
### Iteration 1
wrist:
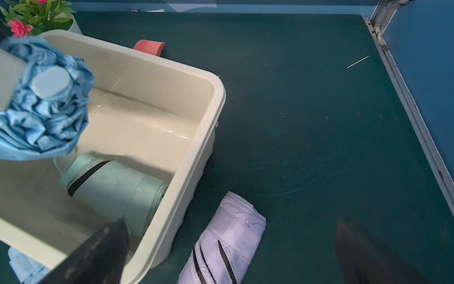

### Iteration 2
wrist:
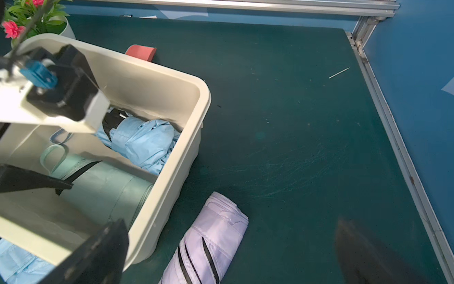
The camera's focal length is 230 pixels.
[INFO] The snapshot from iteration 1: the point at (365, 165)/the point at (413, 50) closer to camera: the point at (365, 165)
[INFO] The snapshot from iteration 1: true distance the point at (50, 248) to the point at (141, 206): 133 millimetres
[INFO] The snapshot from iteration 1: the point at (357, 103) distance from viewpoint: 434 millimetres
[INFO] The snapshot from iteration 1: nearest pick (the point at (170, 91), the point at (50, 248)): the point at (50, 248)
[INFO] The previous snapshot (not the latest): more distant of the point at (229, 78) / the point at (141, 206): the point at (229, 78)
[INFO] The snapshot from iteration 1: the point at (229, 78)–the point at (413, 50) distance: 400 millimetres
